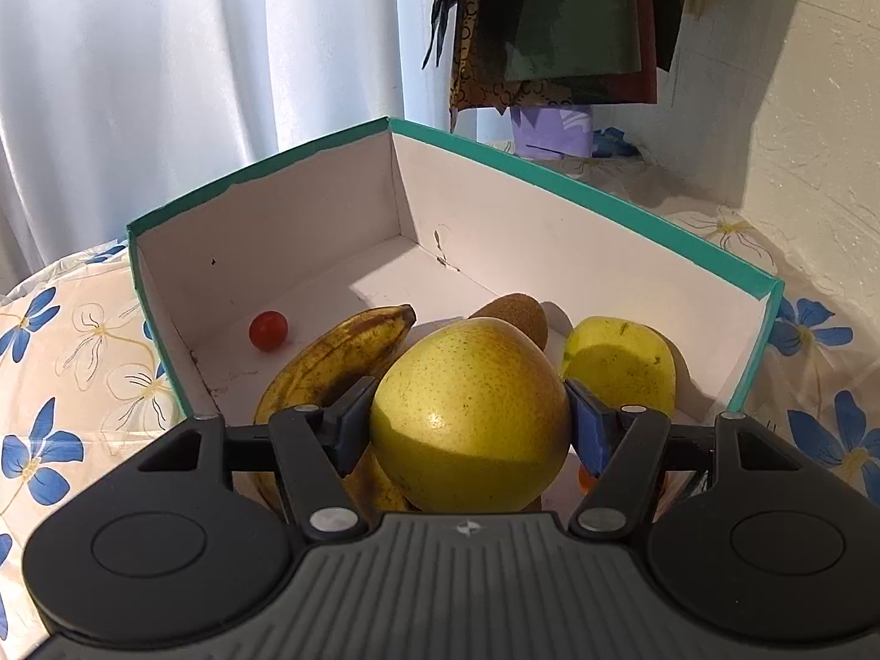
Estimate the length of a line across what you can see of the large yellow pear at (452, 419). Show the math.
True size ≈ 5.1 cm
Endpoints: (371, 441), (565, 390)
Size in pixels = sqrt((565 - 371)^2 + (441 - 390)^2) = 201 px
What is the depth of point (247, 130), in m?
0.451
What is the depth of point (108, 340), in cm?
28.9
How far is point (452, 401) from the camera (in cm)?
10.1
